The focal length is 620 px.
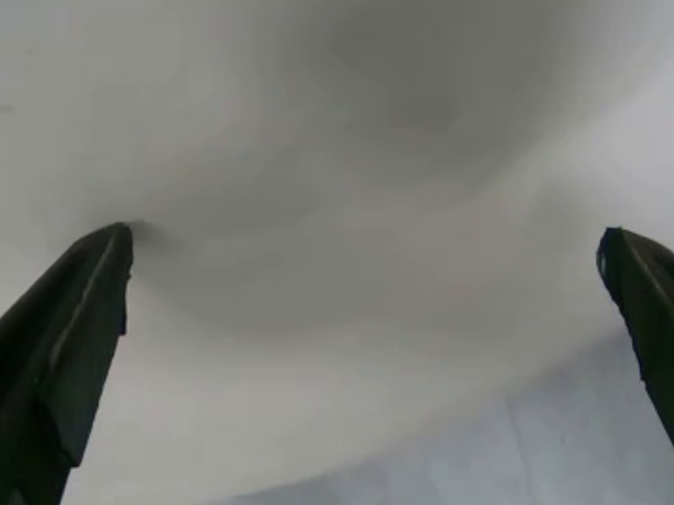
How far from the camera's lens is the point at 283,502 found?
83.5cm

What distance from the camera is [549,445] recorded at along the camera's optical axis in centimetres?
65.0

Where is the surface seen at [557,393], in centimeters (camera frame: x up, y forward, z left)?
(-14.9, 65.3, -23.1)

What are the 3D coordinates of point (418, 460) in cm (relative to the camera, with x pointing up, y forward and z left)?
(-24.7, 73.5, -9.7)

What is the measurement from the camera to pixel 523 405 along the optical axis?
67.2 cm

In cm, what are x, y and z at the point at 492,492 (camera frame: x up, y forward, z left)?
(-26.3, 67.9, -17.0)

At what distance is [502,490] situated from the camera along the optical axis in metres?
0.672

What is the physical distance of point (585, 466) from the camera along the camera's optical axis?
2.054 feet

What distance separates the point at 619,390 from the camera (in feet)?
2.025

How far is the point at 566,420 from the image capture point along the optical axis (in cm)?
64.4

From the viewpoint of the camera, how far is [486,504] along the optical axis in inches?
26.75

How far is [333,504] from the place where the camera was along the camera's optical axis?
31.30 inches
